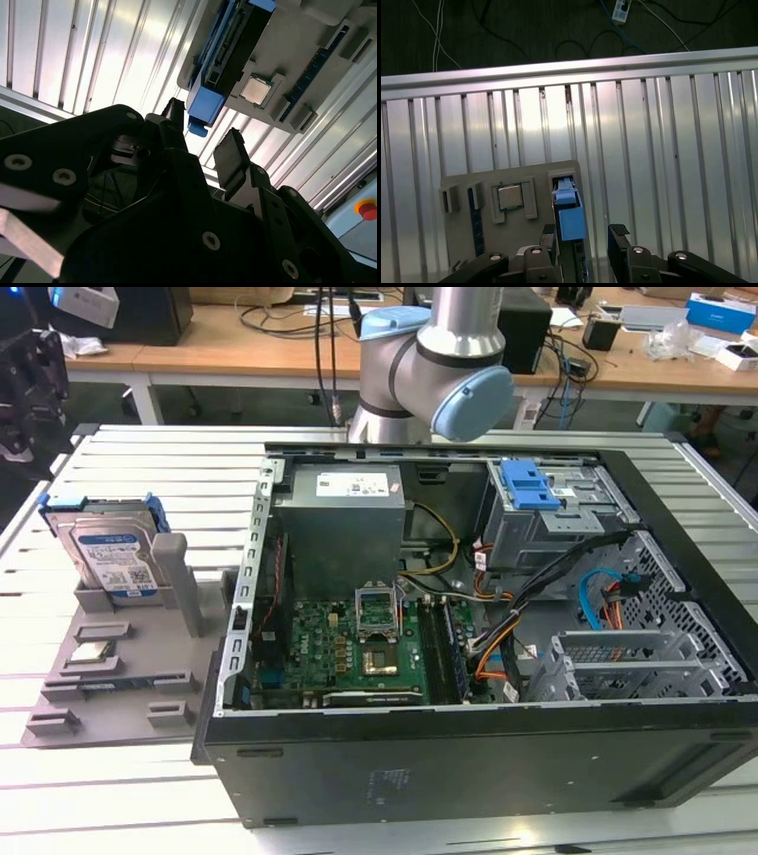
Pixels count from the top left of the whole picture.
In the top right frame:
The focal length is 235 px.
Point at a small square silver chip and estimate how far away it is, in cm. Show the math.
Position in the image: (511, 196)
Edges: (508, 185), (511, 208)
Span in pixels = √((511 − 508)² + (208 − 185)²) = 23 px
Actual span ≈ 3.3 cm
Distance = focal length × actual span / span in pixels = 235 × 3.3 / 23 = 33.7 cm
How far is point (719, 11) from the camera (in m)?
1.261
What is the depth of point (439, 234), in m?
0.348
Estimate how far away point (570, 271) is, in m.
0.201
